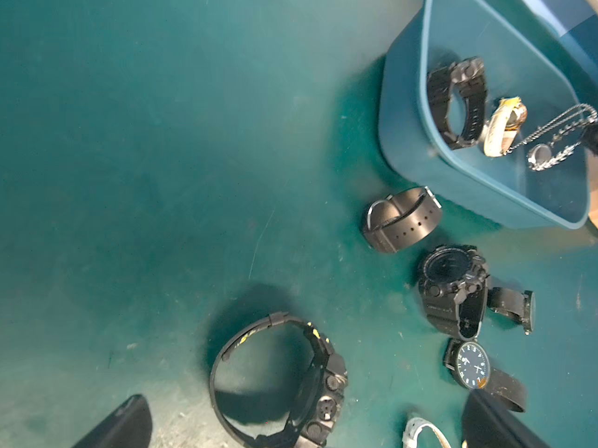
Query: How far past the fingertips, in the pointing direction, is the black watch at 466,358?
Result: Roughly 12.9cm
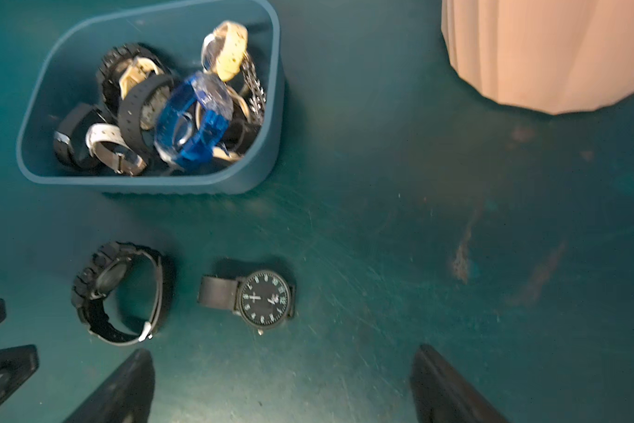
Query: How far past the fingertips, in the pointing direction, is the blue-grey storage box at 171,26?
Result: Roughly 27.5cm
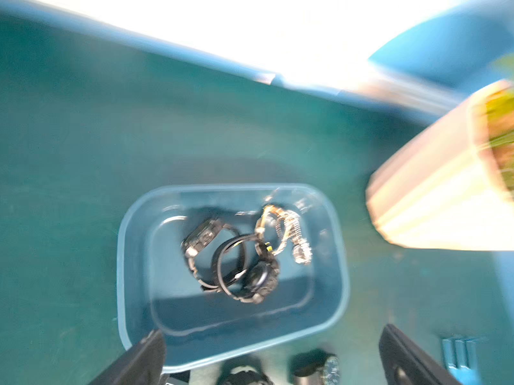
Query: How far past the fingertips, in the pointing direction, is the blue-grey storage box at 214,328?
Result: Roughly 10.4cm
